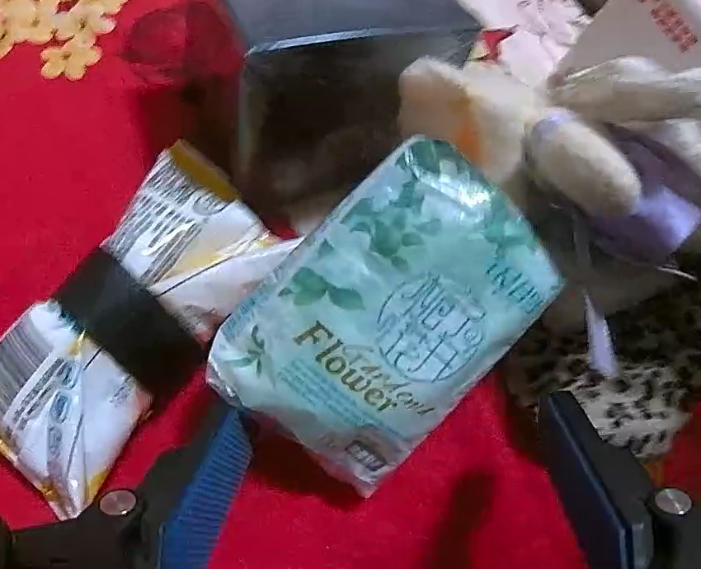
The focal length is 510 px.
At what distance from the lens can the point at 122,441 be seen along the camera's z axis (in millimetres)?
111

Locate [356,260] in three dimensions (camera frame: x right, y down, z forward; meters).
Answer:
(0.001, -0.005, 0.108)

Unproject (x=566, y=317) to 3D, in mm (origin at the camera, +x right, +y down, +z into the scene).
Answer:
(63, 10, 139)

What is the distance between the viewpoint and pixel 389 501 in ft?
0.429

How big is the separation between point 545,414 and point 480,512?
0.146ft

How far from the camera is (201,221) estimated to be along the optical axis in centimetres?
13.1

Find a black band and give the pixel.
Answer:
(129, 322)

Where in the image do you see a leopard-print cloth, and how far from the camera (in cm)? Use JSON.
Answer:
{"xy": [644, 375], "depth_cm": 13.9}

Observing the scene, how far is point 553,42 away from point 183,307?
0.739 feet

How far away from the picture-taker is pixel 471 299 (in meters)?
0.111

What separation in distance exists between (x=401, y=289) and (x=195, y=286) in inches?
2.10

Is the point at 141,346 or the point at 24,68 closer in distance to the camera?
the point at 141,346

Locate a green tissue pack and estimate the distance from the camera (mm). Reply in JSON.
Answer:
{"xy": [379, 303], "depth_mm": 108}

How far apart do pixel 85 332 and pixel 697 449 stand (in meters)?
0.208

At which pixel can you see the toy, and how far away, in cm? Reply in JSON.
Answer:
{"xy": [568, 161], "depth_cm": 10.8}

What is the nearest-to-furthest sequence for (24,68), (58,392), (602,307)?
(58,392) → (602,307) → (24,68)

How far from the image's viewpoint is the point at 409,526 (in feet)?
0.420

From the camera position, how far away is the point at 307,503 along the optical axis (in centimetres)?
12.7

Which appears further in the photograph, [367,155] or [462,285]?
[367,155]

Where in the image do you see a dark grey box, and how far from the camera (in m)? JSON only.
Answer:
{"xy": [321, 19], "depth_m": 0.119}

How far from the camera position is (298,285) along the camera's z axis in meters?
0.109

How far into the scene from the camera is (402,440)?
11.4 cm
